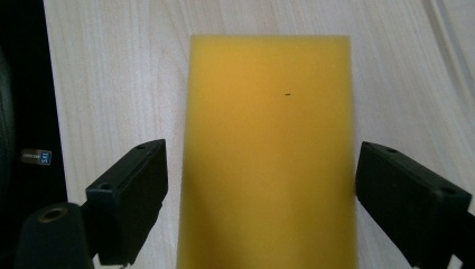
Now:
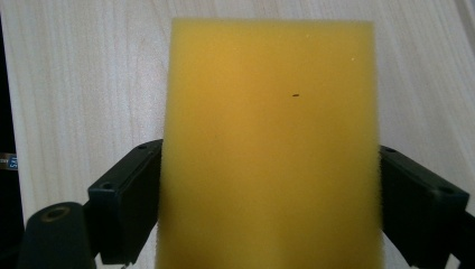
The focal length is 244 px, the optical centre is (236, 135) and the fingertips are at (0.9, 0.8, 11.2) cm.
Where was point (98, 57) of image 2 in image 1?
[126, 65]
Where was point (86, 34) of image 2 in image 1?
[117, 45]
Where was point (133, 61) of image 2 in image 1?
[155, 67]
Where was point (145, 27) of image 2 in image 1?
[165, 39]
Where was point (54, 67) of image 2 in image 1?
[90, 74]
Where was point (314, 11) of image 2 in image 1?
[307, 24]
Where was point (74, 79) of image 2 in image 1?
[107, 83]
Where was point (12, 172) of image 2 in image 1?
[43, 166]
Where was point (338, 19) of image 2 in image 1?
[323, 34]
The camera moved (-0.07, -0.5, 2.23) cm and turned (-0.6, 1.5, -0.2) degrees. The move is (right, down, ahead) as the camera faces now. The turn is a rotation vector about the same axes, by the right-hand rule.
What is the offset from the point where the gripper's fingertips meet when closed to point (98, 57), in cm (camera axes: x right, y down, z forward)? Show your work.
Match in image 1: (126, 65)
Lens distortion: small
Corrected for the turn = (126, 65) rotated by (0.6, -1.5, 0.2) degrees = (118, 61)
Shift in x = 118 - 98 = 20 px
Pixels from centre = 118 - 236 = -118 px
Depth = (focal length × move right - pixels from centre × move ahead) / shift = (244 × (-0.07) - (-118) × 2.23) / 20 = (-17.08 - (-263.14)) / 20 = 246.06 / 20 = 12.3 cm
Right of the camera = (x - centre x) × depth / focal length = (98 - 236) × 12.3 / 244 = -7.0 cm
Down from the camera = (y - centre y) × depth / focal length = (57 - 135) × 12.3 / 244 = -3.9 cm
Offset = (right, down, depth) - fingertips = (-7.0, -3.9, 12.3) - (0.9, 0.8, 11.2) = (-7.9, -4.7, 1.1) cm
Between the fingers? no
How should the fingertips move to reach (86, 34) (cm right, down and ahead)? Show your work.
Match in image 1: (117, 45)
Lens distortion: small
Corrected for the turn = (117, 45) rotated by (0.6, -1.5, 0.2) degrees = (109, 40)
Shift in x = 109 - 86 = 23 px
Pixels from centre = 109 - 236 = -127 px
Depth = (focal length × move right - pixels from centre × move ahead) / shift = (244 × (-0.07) - (-127) × 2.23) / 23 = (-17.08 - (-283.21)) / 23 = 266.13 / 23 = 11.6 cm
Right of the camera = (x - centre x) × depth / focal length = (86 - 236) × 11.6 / 244 = -7.1 cm
Down from the camera = (y - centre y) × depth / focal length = (34 - 135) × 11.6 / 244 = -4.8 cm
Offset = (right, down, depth) - fingertips = (-7.1, -4.8, 11.6) - (0.9, 0.8, 11.2) = (-8.0, -5.6, 0.4) cm
Between the fingers? no
